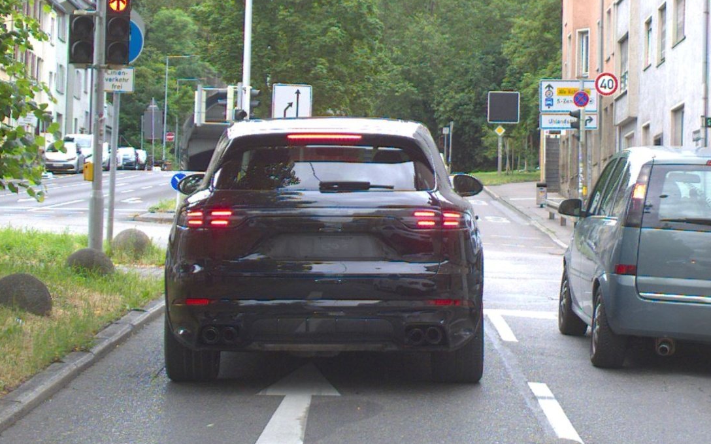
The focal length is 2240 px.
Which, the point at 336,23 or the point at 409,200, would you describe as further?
the point at 336,23

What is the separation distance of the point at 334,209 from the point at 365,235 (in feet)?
0.82

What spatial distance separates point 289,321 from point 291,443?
179cm

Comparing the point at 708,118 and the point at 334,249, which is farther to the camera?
the point at 708,118

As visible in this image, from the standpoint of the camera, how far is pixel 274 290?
13152mm

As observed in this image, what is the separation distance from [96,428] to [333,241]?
2.05 metres

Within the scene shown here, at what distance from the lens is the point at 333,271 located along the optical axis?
1313 centimetres

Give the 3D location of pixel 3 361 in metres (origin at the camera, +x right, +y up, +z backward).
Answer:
(-2.10, -0.82, -13.41)

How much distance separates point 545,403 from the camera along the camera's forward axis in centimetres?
1329

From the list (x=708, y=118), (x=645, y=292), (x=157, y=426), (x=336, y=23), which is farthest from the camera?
(x=336, y=23)

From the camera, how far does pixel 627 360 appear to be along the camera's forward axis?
15.5m

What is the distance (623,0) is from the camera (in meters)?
68.8

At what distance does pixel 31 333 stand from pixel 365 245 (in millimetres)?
2991

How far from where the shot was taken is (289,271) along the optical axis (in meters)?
13.2

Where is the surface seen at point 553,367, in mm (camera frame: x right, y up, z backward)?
(1359, -993, -15393)

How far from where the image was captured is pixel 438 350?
13.7 m

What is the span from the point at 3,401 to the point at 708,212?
18.3 feet

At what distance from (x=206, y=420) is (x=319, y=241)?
142 centimetres

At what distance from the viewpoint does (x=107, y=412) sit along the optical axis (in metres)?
12.8

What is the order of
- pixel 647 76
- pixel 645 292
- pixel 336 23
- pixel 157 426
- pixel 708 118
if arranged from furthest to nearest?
pixel 336 23 > pixel 647 76 > pixel 708 118 > pixel 645 292 > pixel 157 426

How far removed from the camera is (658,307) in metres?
15.2

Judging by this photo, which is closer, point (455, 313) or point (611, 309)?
point (455, 313)

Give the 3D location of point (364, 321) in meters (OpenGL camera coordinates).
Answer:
(0.06, -0.58, -13.11)
